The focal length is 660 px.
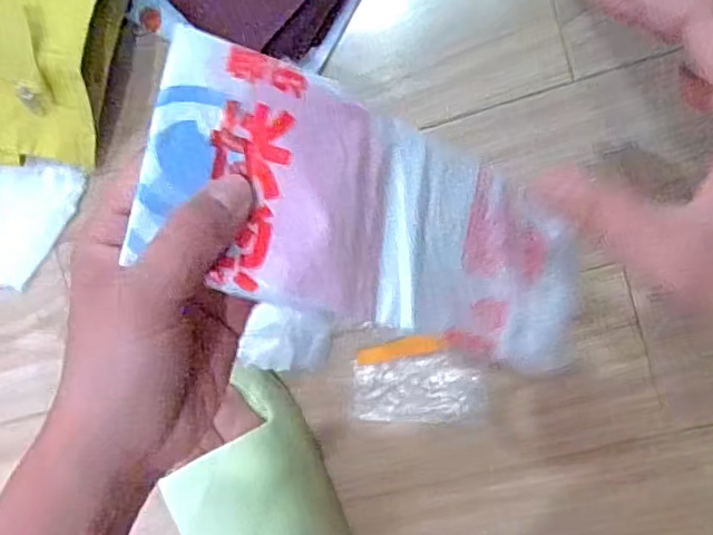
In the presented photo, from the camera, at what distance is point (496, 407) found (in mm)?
473

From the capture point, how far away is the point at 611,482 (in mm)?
472

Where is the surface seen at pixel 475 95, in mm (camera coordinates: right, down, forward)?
(80, -116, 442)

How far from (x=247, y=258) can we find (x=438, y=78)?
0.24 meters

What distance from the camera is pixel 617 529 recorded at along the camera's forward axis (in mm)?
475

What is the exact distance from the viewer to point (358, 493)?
0.50 m

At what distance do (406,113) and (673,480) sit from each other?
0.32 metres

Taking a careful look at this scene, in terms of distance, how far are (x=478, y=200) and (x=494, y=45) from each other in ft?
0.56

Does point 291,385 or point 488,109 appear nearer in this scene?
point 488,109

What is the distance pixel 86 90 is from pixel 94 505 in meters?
0.28

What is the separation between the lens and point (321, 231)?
271 millimetres

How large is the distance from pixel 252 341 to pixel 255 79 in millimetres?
242

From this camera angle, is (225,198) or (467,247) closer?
(225,198)

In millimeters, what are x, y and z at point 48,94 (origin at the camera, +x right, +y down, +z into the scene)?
(-204, -115, 437)

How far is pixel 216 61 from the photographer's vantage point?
0.836 ft

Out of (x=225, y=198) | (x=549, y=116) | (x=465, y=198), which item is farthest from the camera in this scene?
(x=549, y=116)

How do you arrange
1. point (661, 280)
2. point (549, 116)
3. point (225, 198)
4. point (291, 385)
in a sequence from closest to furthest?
point (661, 280)
point (225, 198)
point (549, 116)
point (291, 385)

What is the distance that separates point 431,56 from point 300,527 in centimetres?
33.4

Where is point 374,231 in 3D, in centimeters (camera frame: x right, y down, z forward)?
(0.8, -1.6, 28.9)

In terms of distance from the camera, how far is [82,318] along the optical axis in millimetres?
256

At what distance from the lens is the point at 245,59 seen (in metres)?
0.26

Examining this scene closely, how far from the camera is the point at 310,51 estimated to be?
0.45m
